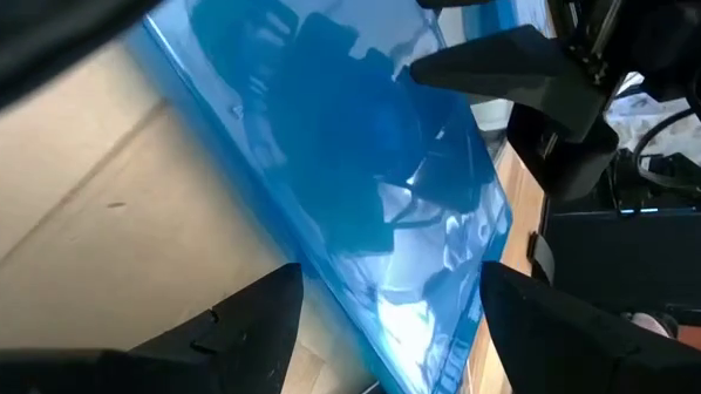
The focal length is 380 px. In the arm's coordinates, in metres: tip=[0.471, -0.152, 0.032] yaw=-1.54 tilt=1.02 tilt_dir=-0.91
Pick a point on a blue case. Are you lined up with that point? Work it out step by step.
Blue case: pixel (346, 147)
Spot straight below the gripper: (327, 281)
Offset right in the image ≈ 0.012 m
Offset up in the image ≈ 0.050 m
Image right, in the arm's axes = (cos(yaw), sin(yaw)) = (cos(-1.54), sin(-1.54)) = (0.031, -1.000)
Image up, in the arm's axes = (-sin(yaw), cos(yaw)) = (1.000, 0.031)
Move = offset right × image right + offset up × image up = 0.012 × (0.031, -1.000) + 0.050 × (1.000, 0.031) = (0.050, -0.010) m
Target = tip + move = (0.471, -0.152) + (0.050, -0.010) = (0.521, -0.162) m
Distance to move = √(0.050² + (-0.010)²) = 0.051 m
Lined up (within 0.02 m)? 0.051 ≥ 0.02, so no
